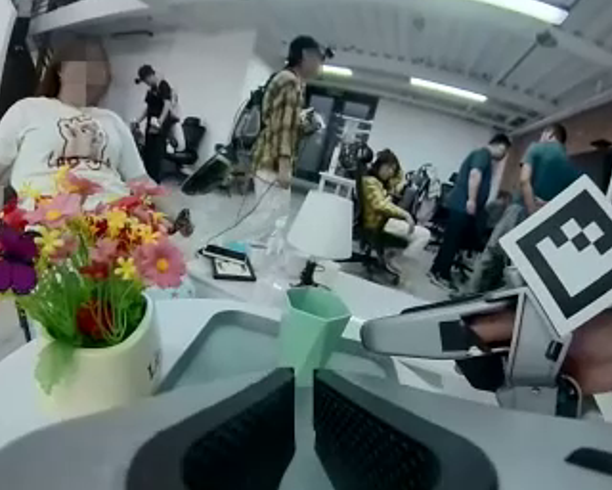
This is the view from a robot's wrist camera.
### Say the depth of pixel (85, 328). Use centimetres.
It's 18 cm away.

### What is the distance between the camera and pixel (165, 44)? Use centimetres.
Maybe 405 cm.

### Which of pixel (262, 60) and pixel (276, 10) is at the greater distance from the camera?
That would be pixel (262, 60).

### how far away is pixel (492, 431) from the camera in this shot
Use centimetres.
Maybe 5 cm.

### Pixel (297, 27) is it farther from camera than pixel (96, 320)? (Y/N)
Y

### Please estimate how far pixel (297, 27) lies from pixel (276, 10). Use centimetres.
Estimated: 52 cm.

